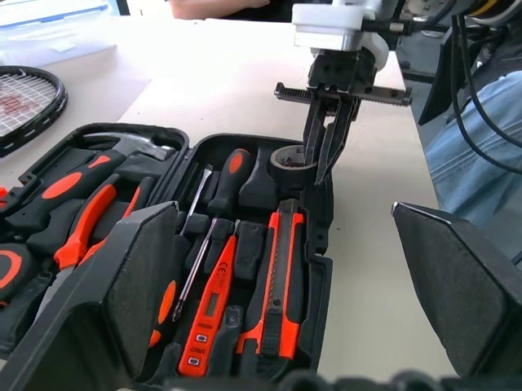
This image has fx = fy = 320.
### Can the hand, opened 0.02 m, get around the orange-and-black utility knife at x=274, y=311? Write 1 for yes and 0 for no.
0

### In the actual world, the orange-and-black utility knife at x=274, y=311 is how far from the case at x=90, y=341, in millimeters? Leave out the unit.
167

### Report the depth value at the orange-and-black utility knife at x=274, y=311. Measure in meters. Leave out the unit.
0.214

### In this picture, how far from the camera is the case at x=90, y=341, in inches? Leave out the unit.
2.4

